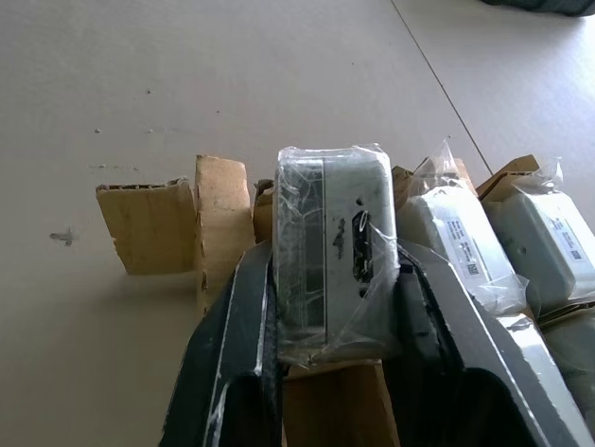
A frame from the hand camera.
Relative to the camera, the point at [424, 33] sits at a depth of 26 cm.
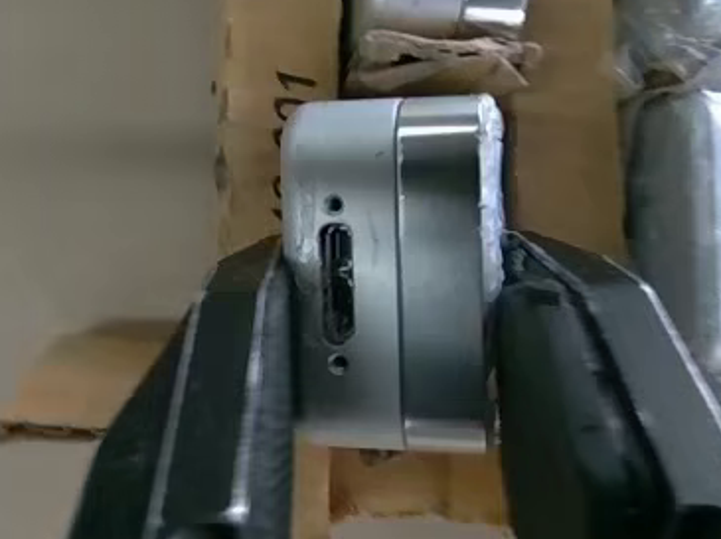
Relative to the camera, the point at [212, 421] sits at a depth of 6 cm.
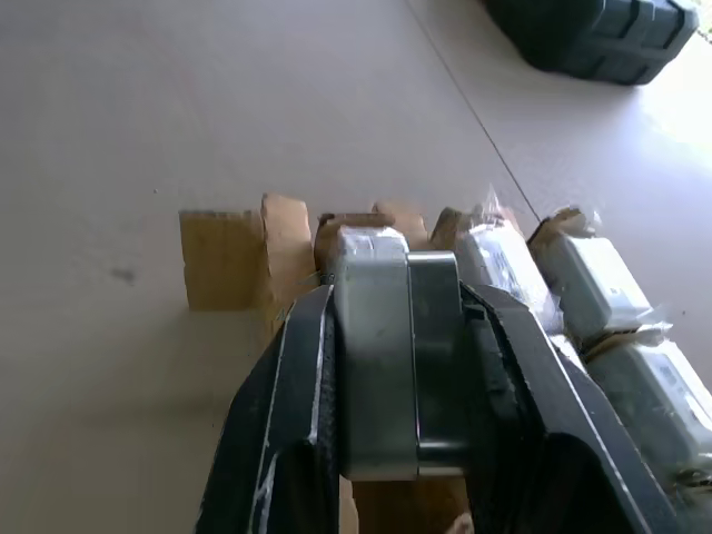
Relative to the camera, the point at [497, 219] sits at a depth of 16 cm.
